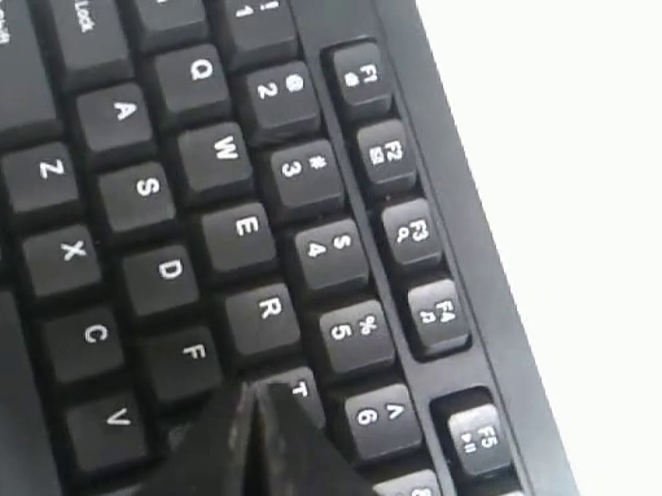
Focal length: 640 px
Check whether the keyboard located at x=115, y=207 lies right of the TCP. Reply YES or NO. NO.
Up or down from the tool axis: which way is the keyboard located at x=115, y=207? Up.
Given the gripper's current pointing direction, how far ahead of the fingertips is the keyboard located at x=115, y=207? 3.5 cm.
